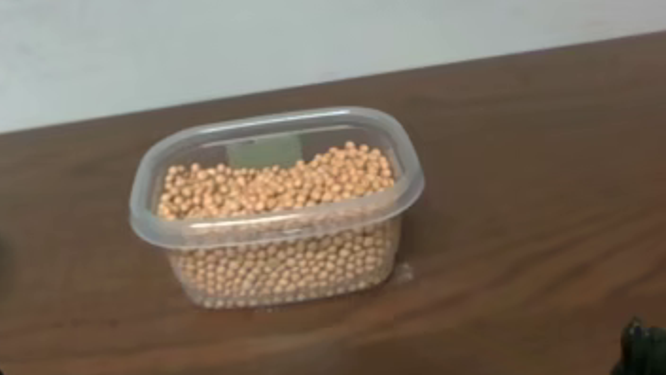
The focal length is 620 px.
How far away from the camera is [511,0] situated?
60.5cm

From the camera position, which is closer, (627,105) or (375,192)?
(375,192)

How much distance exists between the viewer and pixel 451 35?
612 millimetres

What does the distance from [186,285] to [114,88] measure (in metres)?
0.316

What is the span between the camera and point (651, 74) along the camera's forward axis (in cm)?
56.6

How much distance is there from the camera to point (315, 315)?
34.4 cm

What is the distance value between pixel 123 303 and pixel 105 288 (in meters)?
0.023

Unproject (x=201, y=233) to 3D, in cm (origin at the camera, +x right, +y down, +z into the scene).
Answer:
(-6.6, 2.3, 30.3)

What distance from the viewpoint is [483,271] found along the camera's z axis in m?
0.363

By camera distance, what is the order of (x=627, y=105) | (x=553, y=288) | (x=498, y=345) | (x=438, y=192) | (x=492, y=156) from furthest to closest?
(x=627, y=105)
(x=492, y=156)
(x=438, y=192)
(x=553, y=288)
(x=498, y=345)

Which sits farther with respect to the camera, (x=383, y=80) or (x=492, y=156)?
(x=383, y=80)

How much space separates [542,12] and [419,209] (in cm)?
30.9

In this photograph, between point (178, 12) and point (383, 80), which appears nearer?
point (178, 12)

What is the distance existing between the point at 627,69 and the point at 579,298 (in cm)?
32.4

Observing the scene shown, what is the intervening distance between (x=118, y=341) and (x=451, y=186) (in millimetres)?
245

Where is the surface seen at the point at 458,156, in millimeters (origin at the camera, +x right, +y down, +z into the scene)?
(96, -24, 477)

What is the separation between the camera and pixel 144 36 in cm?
56.3

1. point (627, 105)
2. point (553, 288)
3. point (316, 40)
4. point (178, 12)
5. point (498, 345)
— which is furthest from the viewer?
point (316, 40)

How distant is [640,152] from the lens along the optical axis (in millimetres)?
456

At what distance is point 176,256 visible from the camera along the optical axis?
320 millimetres

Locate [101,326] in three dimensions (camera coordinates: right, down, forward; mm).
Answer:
(-135, 81, 350)

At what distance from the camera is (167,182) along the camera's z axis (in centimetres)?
36.3

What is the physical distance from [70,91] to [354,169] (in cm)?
34.6
